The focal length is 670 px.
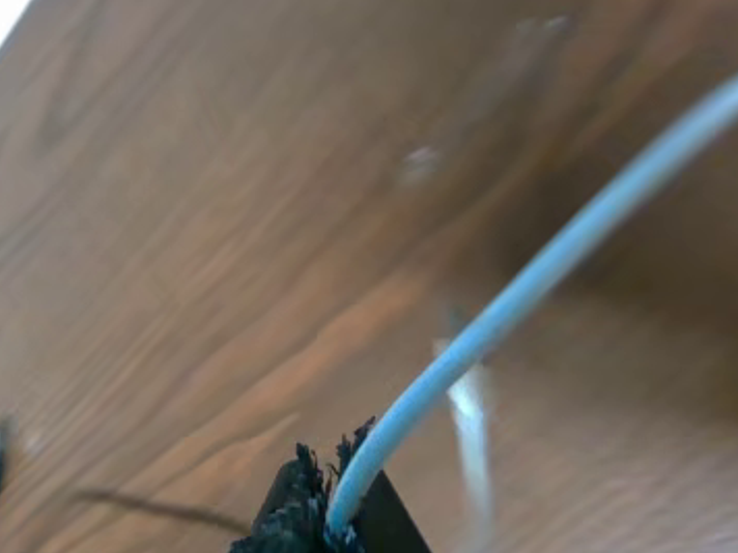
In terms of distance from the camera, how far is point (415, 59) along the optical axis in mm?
280

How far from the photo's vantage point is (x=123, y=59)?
0.37 meters

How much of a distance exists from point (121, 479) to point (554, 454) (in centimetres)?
20.7

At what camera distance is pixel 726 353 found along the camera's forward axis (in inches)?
8.27

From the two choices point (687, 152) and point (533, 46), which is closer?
point (687, 152)

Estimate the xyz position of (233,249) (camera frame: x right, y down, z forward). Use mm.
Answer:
(-64, -13, 309)

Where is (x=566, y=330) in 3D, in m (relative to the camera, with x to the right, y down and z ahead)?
(0.066, 0.018, 0.233)

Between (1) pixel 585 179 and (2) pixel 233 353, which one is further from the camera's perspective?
(2) pixel 233 353

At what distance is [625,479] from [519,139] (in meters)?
0.12

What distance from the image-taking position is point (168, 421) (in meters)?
0.31

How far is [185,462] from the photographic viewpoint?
0.30 meters

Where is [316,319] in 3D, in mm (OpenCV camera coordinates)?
(-23, 18, 280)

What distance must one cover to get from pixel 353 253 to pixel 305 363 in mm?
50

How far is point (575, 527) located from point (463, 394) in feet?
0.18

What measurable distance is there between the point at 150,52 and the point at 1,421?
0.23 metres

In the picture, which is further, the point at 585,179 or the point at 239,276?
the point at 239,276

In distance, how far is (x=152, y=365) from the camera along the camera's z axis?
0.32m

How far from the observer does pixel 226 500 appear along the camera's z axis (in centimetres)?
28.6

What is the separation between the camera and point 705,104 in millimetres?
225

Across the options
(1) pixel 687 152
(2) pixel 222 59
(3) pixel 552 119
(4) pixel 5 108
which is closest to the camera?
(1) pixel 687 152

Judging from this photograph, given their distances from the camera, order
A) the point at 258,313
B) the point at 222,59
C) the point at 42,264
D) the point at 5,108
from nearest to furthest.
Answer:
the point at 258,313 → the point at 222,59 → the point at 42,264 → the point at 5,108

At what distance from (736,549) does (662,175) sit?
115mm

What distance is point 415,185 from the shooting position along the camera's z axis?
269mm
